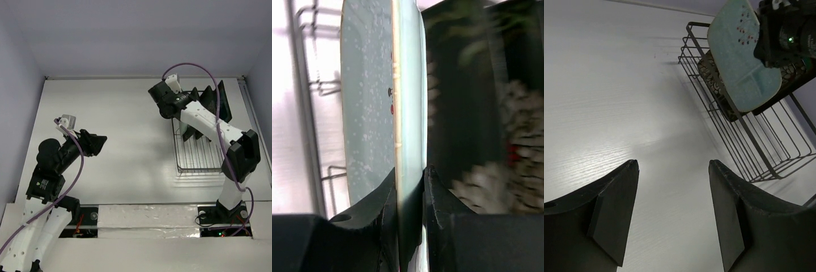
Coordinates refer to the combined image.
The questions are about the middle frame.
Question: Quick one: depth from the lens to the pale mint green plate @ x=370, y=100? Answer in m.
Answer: 0.188 m

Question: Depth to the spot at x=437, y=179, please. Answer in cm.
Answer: 12.0 cm

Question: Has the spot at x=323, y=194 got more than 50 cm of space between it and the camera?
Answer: no

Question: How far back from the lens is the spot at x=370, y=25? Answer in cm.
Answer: 16.4 cm

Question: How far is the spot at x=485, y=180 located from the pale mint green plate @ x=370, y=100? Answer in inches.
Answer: 4.1 in

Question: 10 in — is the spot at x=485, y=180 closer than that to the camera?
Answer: yes

